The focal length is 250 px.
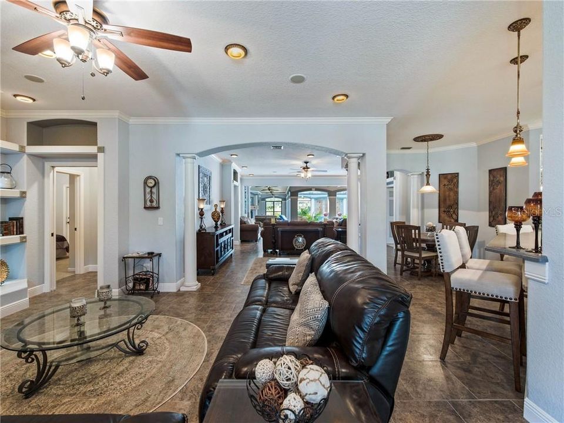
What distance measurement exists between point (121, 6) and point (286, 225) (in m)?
5.63

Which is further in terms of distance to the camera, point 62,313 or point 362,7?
point 62,313

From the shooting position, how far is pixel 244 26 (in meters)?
1.93

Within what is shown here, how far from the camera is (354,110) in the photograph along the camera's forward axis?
355 centimetres

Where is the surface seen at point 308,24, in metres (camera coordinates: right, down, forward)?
(0.21, -1.45, 1.92)

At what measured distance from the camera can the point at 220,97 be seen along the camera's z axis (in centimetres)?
314

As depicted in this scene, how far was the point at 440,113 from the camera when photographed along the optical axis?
12.2 ft

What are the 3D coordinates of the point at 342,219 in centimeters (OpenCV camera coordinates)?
(218, 29, 891)

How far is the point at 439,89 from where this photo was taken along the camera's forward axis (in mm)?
2945

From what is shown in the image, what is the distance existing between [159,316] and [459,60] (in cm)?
430

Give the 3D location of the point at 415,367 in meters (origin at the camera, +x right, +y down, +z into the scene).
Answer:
(1.14, 1.33, 2.10)

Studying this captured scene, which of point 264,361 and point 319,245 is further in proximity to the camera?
point 319,245

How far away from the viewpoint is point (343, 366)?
1133 mm

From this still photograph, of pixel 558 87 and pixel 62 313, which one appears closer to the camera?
pixel 558 87

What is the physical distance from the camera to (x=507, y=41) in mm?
2102

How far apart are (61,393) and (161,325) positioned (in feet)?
3.51

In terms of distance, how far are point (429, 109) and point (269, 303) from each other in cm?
349

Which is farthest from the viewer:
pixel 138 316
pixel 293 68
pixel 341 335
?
pixel 293 68

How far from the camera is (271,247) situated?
279 inches

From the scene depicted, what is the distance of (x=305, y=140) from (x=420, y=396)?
3.34m

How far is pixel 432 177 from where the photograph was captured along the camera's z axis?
6039mm

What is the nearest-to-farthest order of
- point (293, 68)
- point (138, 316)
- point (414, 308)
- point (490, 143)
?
1. point (138, 316)
2. point (293, 68)
3. point (414, 308)
4. point (490, 143)

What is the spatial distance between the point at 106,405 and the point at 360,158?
4108 mm
